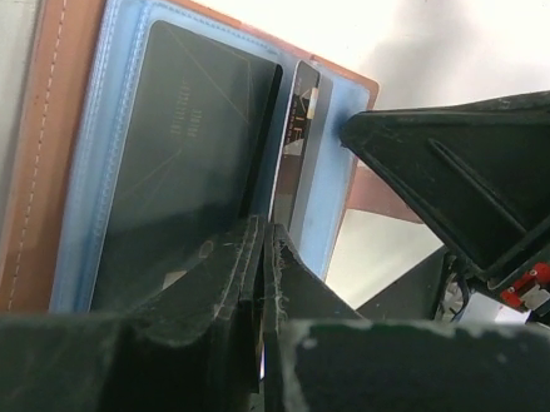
Q1. What's the spatial distance between pixel (197,383) and pixel (8,20)?
(1) 15.9 cm
(2) 8.8 cm
A1. 2

Q2. What's the spatial distance between pixel (482,95) and pixel (440,159)?
(1) 19.8 cm
(2) 32.9 cm
A2. 1

Q3. What's the spatial distance between pixel (362,8) and pixel (479,45)?
(1) 29.6 cm
(2) 57.0 cm
(3) 15.3 cm
(4) 109.8 cm
A3. 3

Q4. How far into the scene is pixel (362,8), counting from the camera?
(1) 33.7 cm
(2) 19.5 cm
(3) 6.5 cm
(4) 11.2 cm
A4. 2

Q5. Compared with pixel (482,95), is pixel (6,233) closer to the camera?
(1) No
(2) Yes
A5. 2

